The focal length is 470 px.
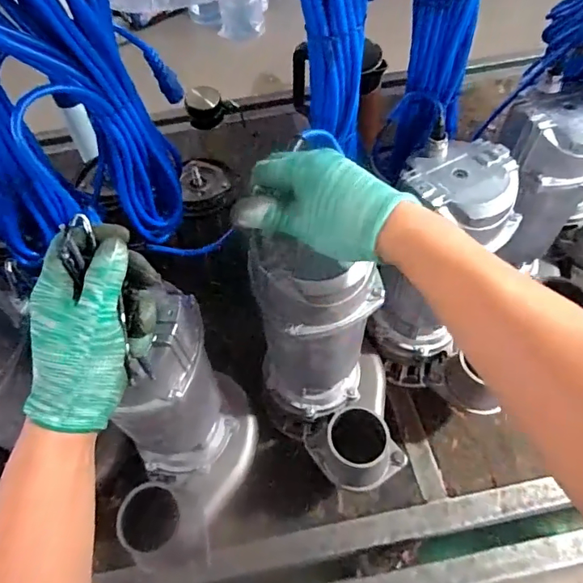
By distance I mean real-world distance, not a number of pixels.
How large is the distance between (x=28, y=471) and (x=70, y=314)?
106 millimetres

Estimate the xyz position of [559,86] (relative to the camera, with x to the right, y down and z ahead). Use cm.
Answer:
(32.1, -24.9, 56.7)

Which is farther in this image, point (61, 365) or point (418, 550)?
point (418, 550)

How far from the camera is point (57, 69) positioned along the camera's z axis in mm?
375

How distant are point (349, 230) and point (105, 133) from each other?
26.5cm

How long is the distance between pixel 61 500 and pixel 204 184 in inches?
21.68

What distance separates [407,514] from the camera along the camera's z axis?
667 millimetres

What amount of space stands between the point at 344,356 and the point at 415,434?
10.18 inches

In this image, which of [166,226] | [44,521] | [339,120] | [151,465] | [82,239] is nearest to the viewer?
[44,521]

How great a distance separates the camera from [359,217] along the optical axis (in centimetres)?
34.3

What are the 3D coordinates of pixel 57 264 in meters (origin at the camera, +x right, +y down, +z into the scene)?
(-0.170, -0.020, 0.335)

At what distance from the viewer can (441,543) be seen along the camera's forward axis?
778mm

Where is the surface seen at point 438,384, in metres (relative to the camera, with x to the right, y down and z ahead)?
(0.202, 0.125, 0.676)

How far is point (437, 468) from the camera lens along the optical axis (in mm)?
710

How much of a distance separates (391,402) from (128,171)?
532 millimetres

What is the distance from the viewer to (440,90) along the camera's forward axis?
486 millimetres

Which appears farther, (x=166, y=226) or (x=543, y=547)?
(x=543, y=547)

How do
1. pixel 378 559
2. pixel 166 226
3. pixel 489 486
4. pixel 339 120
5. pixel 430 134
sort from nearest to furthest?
pixel 339 120 → pixel 430 134 → pixel 166 226 → pixel 489 486 → pixel 378 559

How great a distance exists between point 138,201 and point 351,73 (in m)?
0.262

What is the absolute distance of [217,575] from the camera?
68.7cm

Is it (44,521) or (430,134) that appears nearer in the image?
(44,521)

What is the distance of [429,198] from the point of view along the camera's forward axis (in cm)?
48.4

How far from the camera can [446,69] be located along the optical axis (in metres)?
0.469
